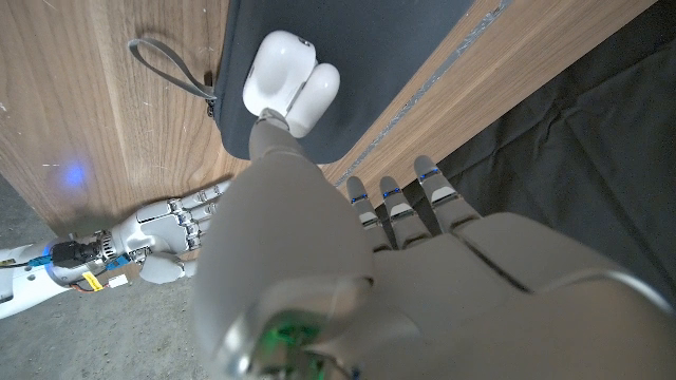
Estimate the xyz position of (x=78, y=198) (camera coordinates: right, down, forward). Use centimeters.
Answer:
(-36.4, 0.4, 33.6)

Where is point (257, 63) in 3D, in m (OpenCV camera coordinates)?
(-0.048, -0.076, 0.147)

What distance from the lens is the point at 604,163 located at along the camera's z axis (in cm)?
37.8

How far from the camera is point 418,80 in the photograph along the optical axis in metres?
0.330

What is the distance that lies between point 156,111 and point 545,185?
2.030ft

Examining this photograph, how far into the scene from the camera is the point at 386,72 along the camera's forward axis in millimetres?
201

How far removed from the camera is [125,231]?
0.366 metres

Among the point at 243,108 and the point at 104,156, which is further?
the point at 104,156

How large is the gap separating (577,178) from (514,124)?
0.479 ft

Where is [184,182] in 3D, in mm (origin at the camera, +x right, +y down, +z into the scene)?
(-239, -21, 378)

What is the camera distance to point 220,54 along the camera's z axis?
0.729 feet

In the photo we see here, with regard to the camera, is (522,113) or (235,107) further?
(522,113)

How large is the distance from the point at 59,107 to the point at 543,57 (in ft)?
2.032

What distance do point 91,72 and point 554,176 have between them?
2.156 feet

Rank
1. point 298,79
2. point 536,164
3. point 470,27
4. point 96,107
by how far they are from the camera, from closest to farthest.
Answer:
point 298,79 < point 96,107 < point 470,27 < point 536,164

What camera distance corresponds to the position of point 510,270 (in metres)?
0.060

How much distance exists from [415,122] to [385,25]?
0.281 m

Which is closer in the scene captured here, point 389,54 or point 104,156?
point 389,54

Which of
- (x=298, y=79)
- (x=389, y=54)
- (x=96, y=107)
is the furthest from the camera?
(x=96, y=107)

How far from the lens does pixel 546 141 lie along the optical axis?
444 mm

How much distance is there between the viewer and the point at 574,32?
13.35 inches

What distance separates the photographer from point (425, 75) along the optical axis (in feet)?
1.071

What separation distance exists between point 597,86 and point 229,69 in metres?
0.568
